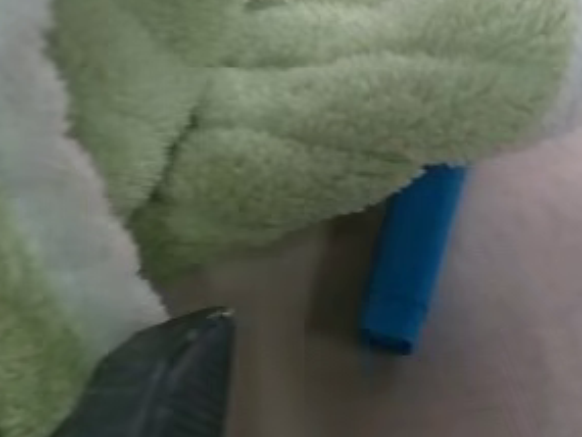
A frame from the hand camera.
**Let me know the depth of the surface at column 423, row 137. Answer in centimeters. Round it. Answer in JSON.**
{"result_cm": 10}

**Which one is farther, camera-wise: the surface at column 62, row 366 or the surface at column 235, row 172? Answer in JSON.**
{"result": "surface at column 235, row 172"}

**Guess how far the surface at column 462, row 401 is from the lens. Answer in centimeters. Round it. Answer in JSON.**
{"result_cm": 11}

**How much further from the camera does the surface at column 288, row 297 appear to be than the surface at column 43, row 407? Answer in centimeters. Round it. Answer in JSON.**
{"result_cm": 4}

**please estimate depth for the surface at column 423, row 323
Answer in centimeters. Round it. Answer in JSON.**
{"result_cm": 12}

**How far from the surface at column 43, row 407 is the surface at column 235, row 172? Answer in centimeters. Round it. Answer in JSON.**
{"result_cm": 4}

